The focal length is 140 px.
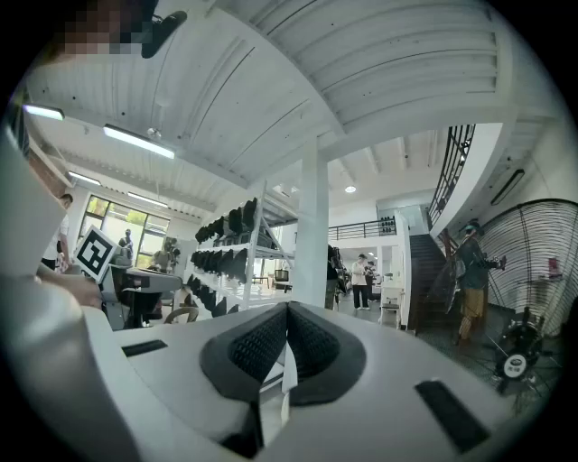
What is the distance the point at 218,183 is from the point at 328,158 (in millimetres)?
2337

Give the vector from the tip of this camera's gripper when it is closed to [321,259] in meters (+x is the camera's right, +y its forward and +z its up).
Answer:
(0.276, 1.068, -0.185)

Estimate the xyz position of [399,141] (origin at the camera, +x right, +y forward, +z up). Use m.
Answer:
(3.957, 3.584, 3.329)

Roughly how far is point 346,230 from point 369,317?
4.59 metres

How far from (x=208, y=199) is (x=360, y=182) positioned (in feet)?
21.98

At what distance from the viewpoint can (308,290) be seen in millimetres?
1054

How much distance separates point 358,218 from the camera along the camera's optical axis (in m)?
6.27

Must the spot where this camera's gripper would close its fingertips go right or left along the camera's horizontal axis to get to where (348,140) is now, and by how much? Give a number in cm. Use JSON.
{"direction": "right", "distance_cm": 61.1}

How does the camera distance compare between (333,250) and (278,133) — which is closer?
(278,133)

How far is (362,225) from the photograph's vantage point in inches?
239.31

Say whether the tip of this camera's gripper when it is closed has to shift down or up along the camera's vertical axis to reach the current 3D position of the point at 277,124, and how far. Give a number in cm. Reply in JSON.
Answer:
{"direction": "up", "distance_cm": 131.5}

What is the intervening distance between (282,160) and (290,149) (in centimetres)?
20.2

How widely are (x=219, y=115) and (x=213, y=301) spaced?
204.9 centimetres

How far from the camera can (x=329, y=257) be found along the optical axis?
7.588ft

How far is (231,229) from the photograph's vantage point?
3.820 ft

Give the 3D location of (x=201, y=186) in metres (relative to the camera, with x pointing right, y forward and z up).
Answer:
(-2.056, 2.734, 1.074)

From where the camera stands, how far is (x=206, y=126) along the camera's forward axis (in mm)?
1294

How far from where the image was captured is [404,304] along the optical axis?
183.1 cm

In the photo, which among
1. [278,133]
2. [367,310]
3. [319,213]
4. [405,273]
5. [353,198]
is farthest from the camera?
[353,198]

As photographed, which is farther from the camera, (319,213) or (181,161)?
(181,161)

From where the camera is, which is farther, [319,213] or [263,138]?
[263,138]

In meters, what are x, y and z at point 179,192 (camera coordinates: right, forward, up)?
(-2.948, 2.932, 1.061)

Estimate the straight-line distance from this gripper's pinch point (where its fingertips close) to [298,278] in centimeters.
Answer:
110.3

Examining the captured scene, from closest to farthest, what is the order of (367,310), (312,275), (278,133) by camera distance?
(312,275), (278,133), (367,310)

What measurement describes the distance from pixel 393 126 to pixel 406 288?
8.150 ft

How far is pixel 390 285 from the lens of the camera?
2.41 metres

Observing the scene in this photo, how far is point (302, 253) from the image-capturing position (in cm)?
118.6
